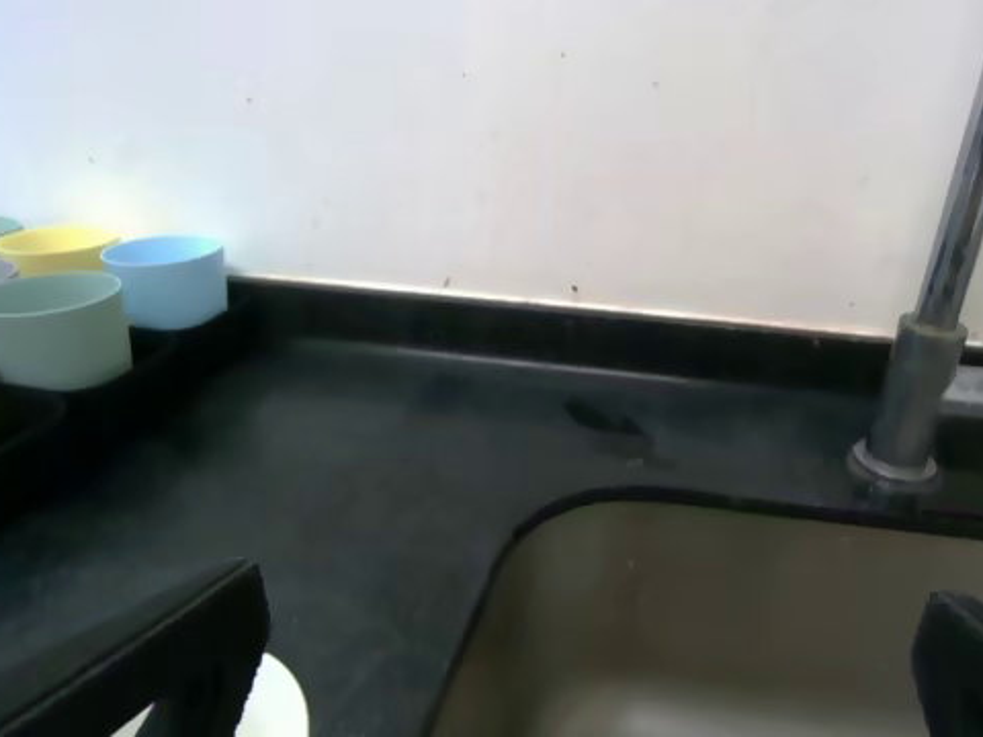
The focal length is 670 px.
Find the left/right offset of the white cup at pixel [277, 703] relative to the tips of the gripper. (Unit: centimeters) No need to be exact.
left: 12 cm
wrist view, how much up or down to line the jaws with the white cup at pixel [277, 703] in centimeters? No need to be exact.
down: 16 cm
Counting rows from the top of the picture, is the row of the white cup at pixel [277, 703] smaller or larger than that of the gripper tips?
larger
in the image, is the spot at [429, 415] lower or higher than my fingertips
higher
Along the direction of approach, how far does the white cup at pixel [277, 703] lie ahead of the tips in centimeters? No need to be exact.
9 cm
